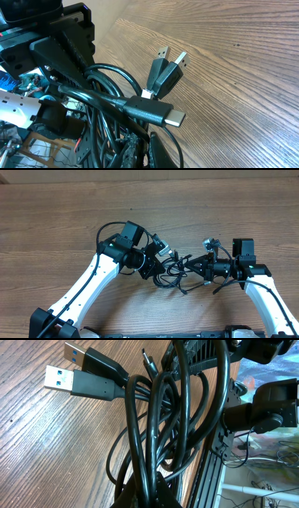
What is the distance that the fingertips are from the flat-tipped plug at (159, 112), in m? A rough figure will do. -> 0.02 m
